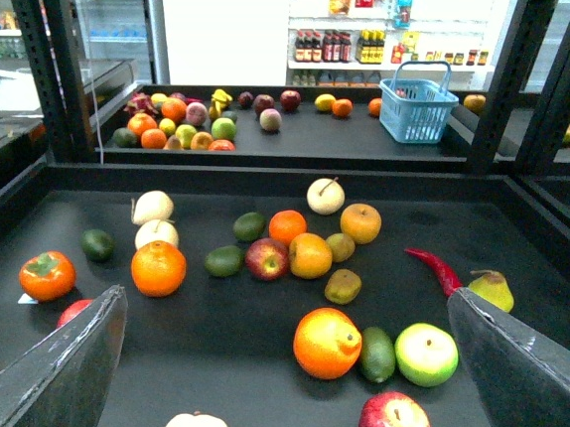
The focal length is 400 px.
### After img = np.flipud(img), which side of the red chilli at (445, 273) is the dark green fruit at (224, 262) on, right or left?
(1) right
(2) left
(2) left

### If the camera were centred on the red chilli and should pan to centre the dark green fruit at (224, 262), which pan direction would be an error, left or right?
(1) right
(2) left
(1) right

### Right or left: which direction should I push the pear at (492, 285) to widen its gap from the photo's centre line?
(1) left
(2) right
(2) right

